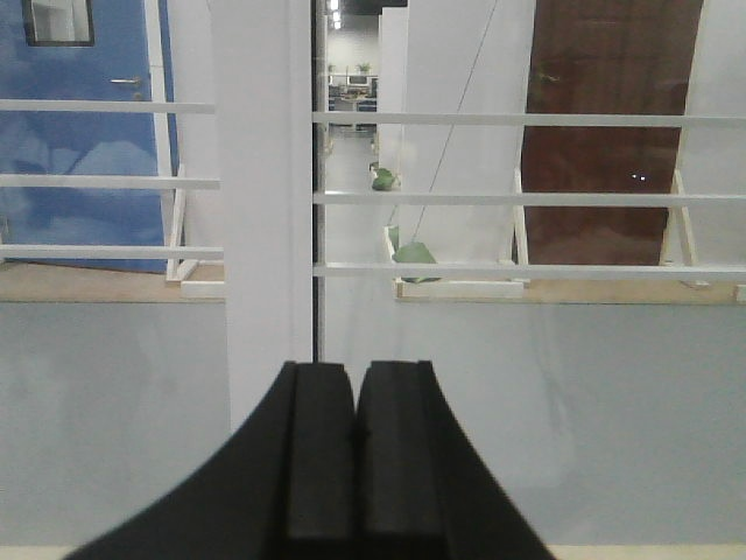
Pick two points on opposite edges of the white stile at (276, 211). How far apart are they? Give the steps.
Actual size ≈ 7.3 cm
Edge pixels: (224, 214), (310, 210)
Size in the image = √((310 − 224)² + (214 − 210)²) = 86 px
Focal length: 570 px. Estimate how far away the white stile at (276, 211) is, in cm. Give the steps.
Distance = focal length × actual size / size in the image = 570 × 7.3 / 86 = 48.4 cm
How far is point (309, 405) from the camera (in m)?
0.096
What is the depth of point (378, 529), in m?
0.071
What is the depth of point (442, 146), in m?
0.484
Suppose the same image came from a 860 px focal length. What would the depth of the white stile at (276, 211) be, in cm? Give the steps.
Distance = focal length × actual size / size in the image = 860 × 7.3 / 86 = 73.0 cm
